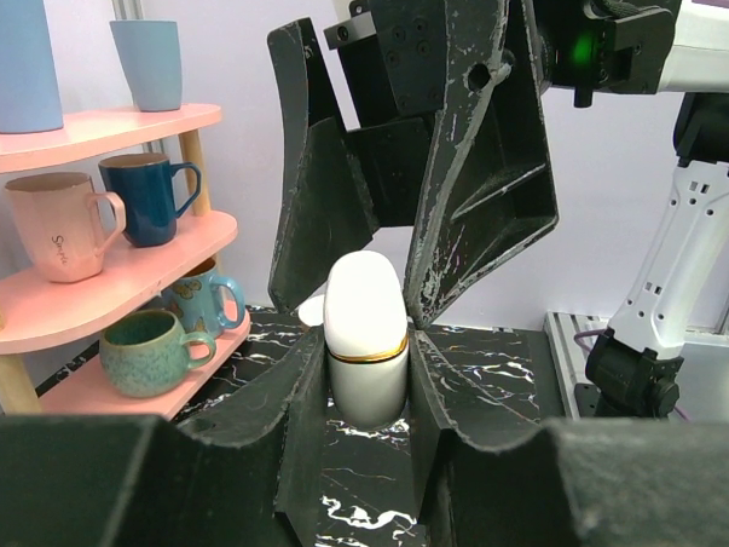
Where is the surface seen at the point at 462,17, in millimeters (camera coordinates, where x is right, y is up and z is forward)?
(31, 82, 151)

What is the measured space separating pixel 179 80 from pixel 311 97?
0.525 meters

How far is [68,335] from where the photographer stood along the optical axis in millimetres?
455

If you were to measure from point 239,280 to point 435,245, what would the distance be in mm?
838

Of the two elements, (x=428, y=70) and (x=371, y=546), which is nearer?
(x=428, y=70)

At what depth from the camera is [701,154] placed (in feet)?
1.408

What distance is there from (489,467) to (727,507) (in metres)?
0.020

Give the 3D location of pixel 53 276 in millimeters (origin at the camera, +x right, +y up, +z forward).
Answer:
(-350, -3, 531)

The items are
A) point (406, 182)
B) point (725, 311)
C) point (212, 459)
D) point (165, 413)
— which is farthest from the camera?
point (725, 311)

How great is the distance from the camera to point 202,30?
766 millimetres

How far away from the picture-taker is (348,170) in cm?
21.5

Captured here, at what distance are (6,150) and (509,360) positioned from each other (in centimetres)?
66.7

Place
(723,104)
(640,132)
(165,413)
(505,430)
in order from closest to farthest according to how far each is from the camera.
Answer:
(505,430)
(723,104)
(165,413)
(640,132)

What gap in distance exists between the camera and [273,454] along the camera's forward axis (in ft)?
0.202

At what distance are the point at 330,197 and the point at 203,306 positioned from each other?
54.5 centimetres

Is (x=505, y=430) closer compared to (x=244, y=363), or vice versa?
(x=505, y=430)

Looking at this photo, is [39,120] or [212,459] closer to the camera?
[212,459]

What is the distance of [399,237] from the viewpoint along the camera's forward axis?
2.757 feet

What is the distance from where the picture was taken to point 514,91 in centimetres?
16.6

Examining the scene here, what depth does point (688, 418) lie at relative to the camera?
60.7cm

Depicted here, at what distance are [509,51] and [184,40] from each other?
0.771 metres

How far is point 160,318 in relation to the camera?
63.5 centimetres

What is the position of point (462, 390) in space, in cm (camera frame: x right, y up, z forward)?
(2.0, -2.4, 9.5)
